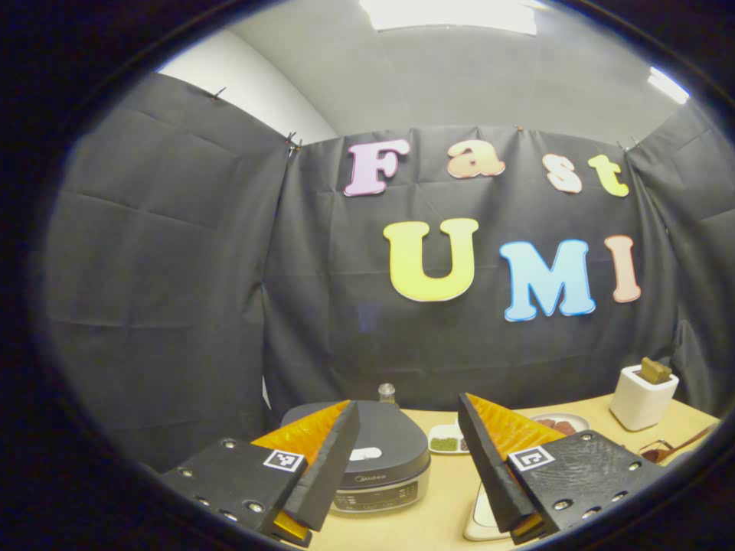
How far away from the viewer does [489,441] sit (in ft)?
0.25

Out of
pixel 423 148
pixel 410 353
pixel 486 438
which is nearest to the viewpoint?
pixel 486 438

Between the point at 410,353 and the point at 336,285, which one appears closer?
the point at 410,353

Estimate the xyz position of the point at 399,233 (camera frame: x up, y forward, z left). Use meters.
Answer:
(0.178, 0.896, -0.116)

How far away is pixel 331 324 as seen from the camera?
2.997 ft

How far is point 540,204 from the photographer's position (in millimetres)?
739

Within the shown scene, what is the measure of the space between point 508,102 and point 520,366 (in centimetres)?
269.4

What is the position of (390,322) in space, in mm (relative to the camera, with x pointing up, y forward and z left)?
(-189, 845, -80)

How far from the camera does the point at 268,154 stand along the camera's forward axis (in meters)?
1.08

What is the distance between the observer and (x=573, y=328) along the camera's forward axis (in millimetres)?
615

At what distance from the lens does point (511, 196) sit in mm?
789

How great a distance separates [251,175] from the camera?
38.96 inches

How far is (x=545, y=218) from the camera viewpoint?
0.72 m

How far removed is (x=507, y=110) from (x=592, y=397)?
286.8 cm

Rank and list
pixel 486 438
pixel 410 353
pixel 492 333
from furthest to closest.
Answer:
pixel 410 353
pixel 492 333
pixel 486 438

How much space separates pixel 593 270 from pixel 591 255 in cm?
6.6

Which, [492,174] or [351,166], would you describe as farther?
[351,166]

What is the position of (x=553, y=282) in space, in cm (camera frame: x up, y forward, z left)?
(-2.5, 67.2, -64.6)

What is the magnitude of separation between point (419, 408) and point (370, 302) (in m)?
0.48

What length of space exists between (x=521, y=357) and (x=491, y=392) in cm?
18.1

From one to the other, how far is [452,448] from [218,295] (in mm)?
936

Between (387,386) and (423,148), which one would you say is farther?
(423,148)

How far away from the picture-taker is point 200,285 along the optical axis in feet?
2.44
